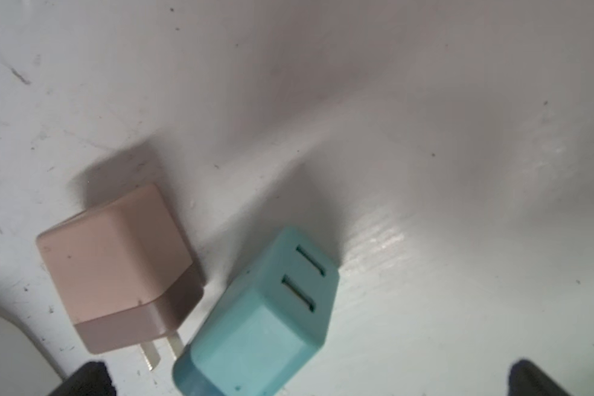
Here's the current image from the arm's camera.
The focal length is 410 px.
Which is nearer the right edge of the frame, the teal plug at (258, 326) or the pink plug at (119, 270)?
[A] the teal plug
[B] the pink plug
[A] the teal plug
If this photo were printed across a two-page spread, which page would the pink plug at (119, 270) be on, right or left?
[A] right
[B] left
[B] left
